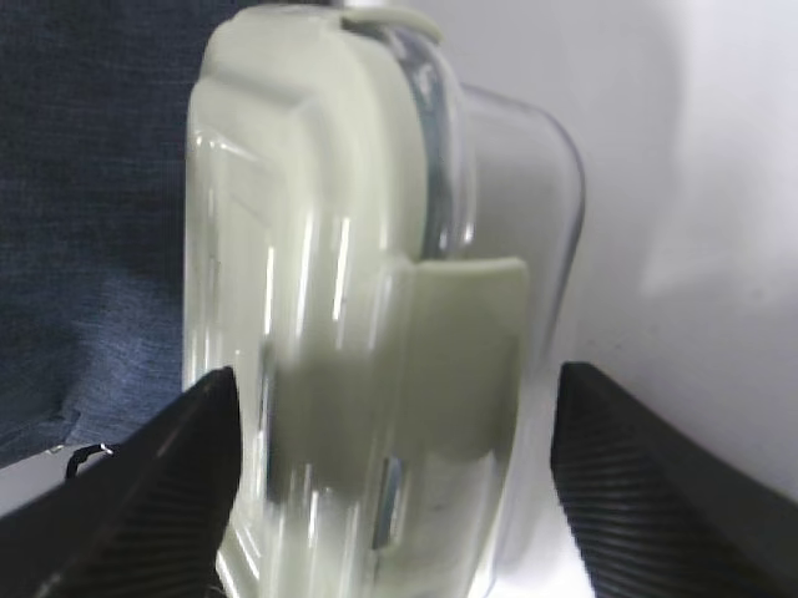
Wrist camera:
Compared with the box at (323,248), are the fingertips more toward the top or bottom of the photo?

bottom

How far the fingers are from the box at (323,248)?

about 3.9 centimeters

